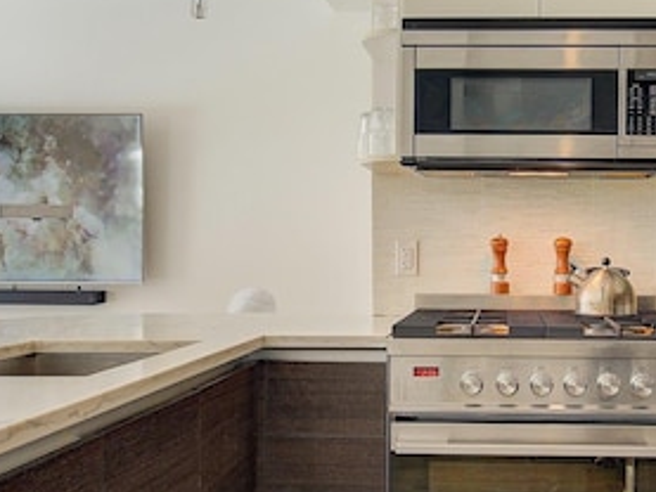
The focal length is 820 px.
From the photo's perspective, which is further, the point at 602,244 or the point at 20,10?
the point at 20,10

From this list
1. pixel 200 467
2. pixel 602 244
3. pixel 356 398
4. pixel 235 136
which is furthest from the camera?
pixel 235 136

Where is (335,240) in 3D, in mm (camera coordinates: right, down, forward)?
(61, -35, 4970)

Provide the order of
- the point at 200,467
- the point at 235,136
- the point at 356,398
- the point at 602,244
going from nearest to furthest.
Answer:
the point at 200,467 → the point at 356,398 → the point at 602,244 → the point at 235,136

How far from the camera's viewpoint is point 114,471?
53.1 inches

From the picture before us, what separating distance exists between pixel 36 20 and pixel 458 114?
383 cm

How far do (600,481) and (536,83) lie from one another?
106 centimetres

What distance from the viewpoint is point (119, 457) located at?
1.36 meters

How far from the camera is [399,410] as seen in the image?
78.4 inches

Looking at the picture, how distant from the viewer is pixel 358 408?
80.9 inches

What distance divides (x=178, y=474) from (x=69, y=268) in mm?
3771

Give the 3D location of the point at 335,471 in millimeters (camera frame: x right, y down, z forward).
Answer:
(26, 557, 2063)

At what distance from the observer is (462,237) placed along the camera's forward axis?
8.74 feet

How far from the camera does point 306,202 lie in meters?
5.01

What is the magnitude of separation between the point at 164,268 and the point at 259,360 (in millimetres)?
3174

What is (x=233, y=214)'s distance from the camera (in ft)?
16.7

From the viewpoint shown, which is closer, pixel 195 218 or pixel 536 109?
pixel 536 109

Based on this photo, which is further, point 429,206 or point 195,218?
point 195,218

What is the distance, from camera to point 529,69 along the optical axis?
2.19 meters

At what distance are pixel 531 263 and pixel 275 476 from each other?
41.7 inches

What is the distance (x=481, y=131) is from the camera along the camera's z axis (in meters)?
2.23

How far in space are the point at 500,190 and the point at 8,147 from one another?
363cm

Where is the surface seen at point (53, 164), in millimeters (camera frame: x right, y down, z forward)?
(-1571, -482, 5234)
